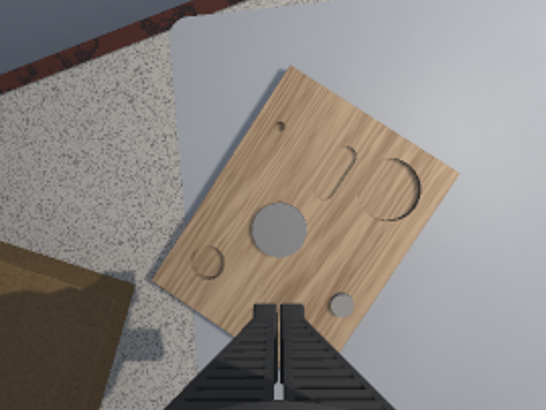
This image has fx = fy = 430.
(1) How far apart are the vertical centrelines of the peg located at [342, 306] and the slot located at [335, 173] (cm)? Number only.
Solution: 10
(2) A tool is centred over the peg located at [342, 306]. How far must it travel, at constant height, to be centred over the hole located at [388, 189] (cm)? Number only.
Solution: 9
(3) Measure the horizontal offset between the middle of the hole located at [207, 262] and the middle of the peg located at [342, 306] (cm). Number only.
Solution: 10
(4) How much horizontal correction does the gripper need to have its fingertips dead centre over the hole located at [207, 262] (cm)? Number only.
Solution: 7
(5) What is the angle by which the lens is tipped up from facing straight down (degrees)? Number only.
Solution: 7
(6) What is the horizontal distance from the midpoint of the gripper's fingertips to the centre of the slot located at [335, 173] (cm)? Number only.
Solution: 5
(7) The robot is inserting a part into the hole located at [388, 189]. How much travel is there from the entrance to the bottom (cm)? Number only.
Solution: 1
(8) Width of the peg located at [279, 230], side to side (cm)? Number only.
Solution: 4
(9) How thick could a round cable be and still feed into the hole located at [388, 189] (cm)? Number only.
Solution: 5
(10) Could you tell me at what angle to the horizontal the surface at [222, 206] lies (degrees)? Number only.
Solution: 0
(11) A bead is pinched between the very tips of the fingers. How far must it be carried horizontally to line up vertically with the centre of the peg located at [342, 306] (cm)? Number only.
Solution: 6
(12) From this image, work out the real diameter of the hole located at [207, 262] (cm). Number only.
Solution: 3
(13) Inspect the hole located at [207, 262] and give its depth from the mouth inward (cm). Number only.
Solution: 1
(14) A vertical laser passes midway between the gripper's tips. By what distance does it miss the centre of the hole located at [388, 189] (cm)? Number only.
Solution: 7
